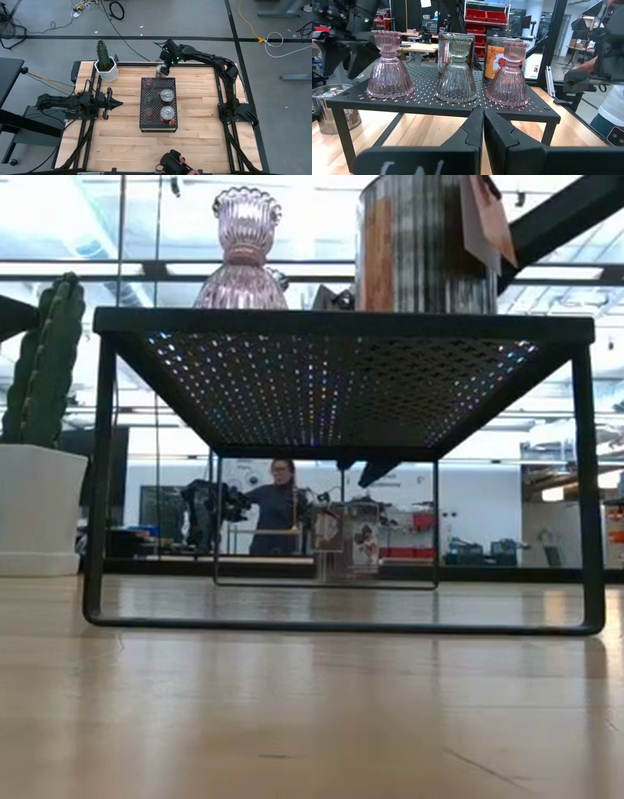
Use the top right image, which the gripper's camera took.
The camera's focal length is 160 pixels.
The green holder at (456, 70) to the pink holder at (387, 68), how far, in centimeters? 9.5 centimetres
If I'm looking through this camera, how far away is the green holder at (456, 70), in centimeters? 23.0 centimetres
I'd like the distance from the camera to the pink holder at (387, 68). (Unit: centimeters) 22.0 centimetres
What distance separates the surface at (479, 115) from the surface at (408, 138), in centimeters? 30.7 centimetres
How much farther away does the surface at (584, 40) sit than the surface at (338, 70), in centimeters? 91.7 centimetres
